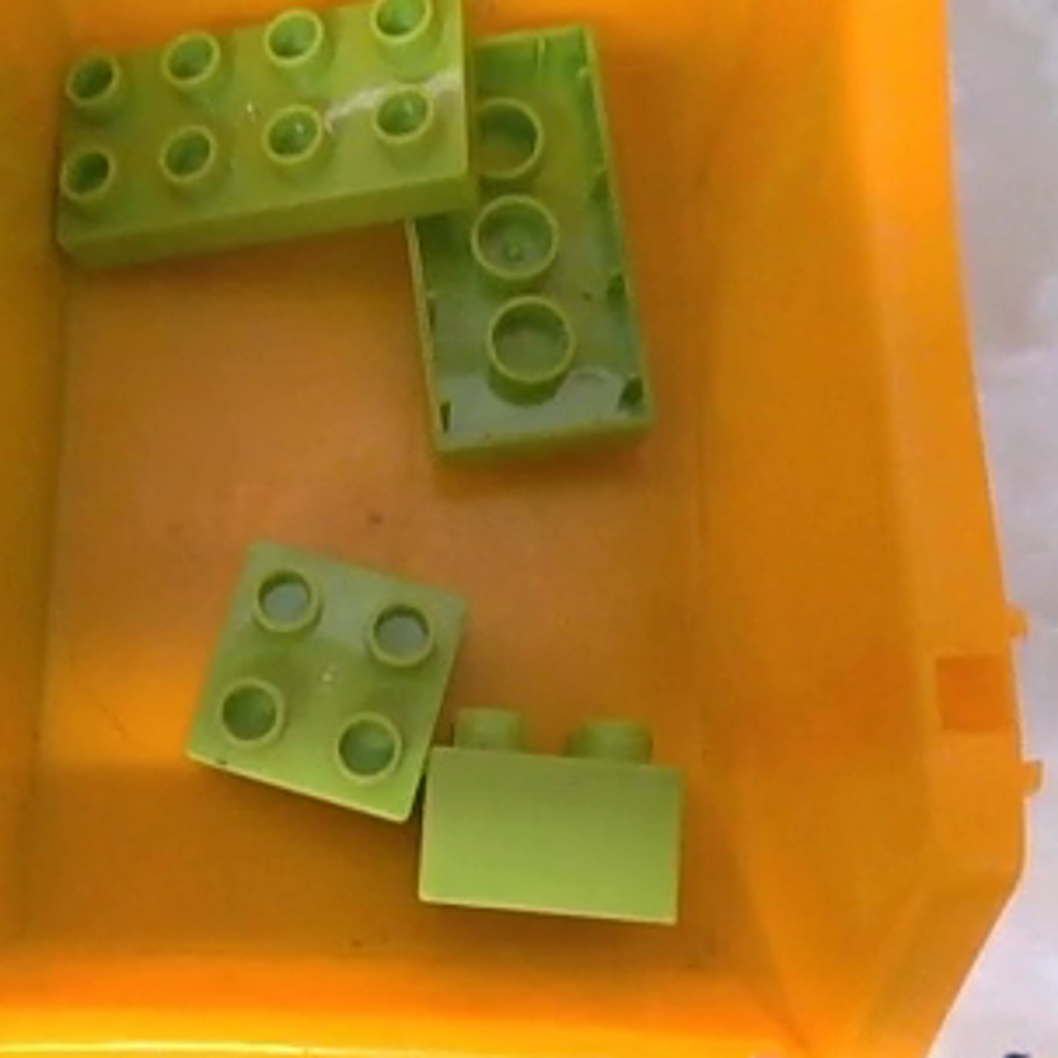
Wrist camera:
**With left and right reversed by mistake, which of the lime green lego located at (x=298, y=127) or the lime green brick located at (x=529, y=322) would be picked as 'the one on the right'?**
The lime green lego.

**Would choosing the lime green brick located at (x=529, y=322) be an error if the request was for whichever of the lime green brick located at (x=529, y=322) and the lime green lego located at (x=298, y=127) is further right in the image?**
No.

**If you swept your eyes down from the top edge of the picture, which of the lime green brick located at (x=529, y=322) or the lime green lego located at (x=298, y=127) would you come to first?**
The lime green lego.

